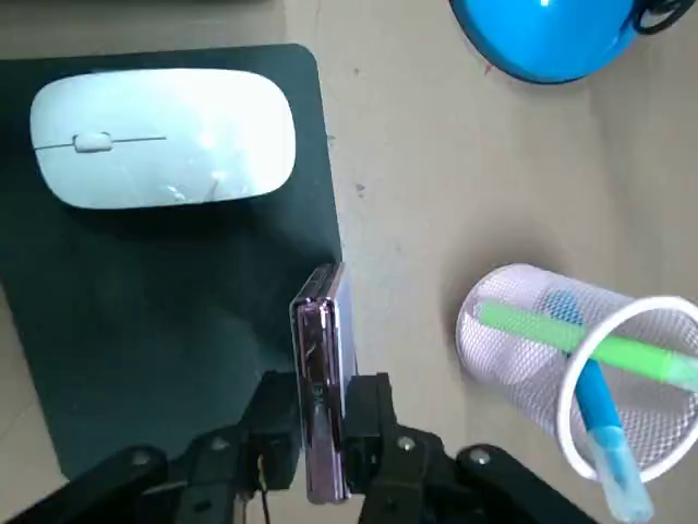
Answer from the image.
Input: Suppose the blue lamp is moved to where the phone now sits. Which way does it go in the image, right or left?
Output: Left
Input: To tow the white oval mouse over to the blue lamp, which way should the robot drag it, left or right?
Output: Right
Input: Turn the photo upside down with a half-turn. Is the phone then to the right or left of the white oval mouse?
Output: Left
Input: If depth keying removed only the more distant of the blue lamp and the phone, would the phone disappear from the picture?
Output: No
